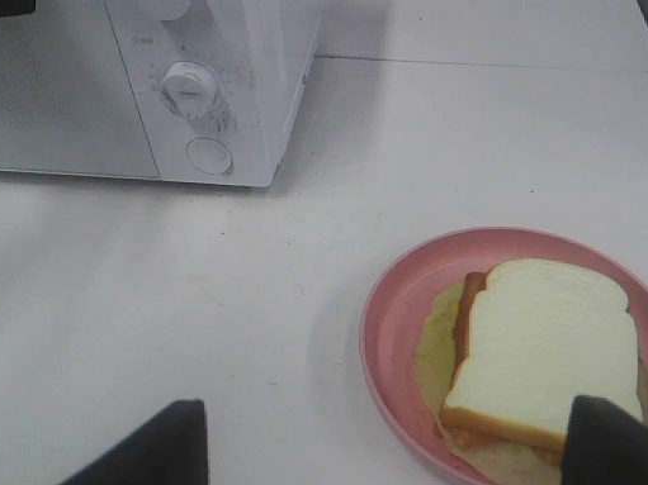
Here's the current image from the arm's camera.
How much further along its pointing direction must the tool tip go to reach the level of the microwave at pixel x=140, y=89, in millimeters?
386

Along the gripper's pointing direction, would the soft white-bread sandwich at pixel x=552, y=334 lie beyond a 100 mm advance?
yes

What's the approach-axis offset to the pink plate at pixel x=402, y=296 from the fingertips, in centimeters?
32

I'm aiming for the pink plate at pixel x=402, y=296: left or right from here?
right

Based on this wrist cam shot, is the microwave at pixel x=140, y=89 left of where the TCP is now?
yes

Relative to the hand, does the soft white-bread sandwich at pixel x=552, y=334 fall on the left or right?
right

